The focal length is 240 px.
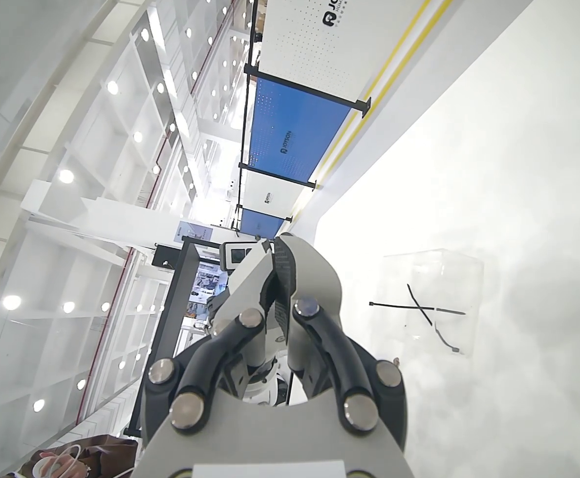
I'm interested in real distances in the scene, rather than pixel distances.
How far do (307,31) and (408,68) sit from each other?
536 millimetres

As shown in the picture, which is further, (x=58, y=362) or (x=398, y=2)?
(x=58, y=362)

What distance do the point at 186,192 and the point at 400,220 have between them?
3736mm

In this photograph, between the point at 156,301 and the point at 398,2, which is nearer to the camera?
the point at 398,2

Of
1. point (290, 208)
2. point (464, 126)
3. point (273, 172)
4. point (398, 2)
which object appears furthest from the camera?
point (290, 208)

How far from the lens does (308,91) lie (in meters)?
1.281

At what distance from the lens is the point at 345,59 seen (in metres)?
1.132

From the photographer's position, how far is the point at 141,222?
2.098 metres

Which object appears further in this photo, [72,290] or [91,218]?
[72,290]

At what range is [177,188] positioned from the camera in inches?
136.32

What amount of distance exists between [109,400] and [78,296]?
73.59 inches

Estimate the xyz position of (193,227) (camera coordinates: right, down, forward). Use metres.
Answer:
(-0.914, -0.117, 2.212)

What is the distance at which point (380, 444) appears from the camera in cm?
5.6

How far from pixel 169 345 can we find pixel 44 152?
1927mm

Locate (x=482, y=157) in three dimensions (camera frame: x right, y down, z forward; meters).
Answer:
(0.200, -0.085, 0.237)

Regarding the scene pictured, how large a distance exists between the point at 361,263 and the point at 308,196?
1850 mm

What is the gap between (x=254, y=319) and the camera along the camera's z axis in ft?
0.266

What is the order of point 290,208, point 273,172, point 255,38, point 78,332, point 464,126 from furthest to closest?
point 78,332 > point 290,208 > point 273,172 > point 255,38 > point 464,126

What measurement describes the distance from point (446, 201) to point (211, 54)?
3.724m

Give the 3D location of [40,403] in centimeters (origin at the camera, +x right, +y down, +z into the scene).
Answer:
(-265.0, 177.2, 227.7)

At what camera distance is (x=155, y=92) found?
2.773 metres

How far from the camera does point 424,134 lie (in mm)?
339

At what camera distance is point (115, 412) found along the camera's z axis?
3.169m
